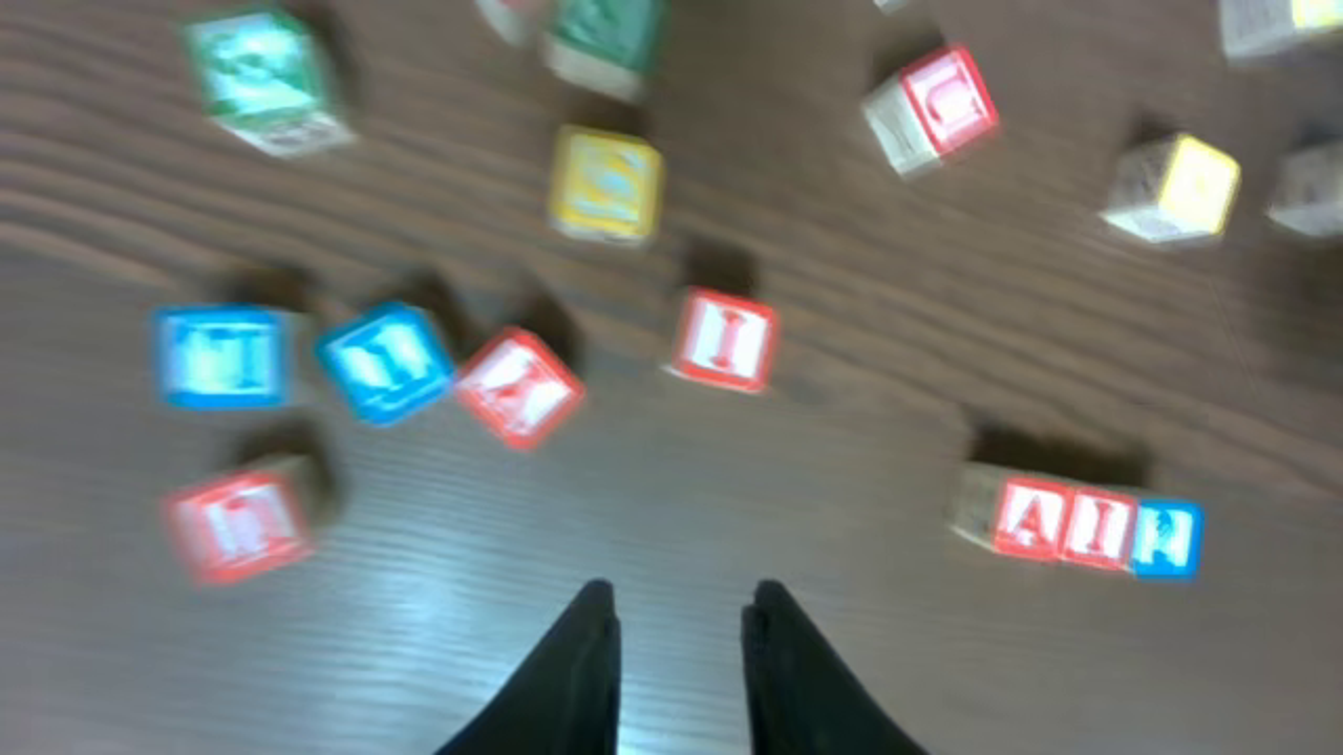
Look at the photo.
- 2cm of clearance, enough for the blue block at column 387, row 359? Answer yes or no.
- No.
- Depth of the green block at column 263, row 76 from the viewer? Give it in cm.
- About 20.7cm.
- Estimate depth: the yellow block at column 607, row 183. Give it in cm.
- Close to 22.7cm.
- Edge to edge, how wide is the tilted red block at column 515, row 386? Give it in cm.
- About 3.6cm, judging by the image.
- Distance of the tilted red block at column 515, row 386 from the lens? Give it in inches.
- About 8.9in.
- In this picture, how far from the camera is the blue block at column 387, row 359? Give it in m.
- Around 0.218m.
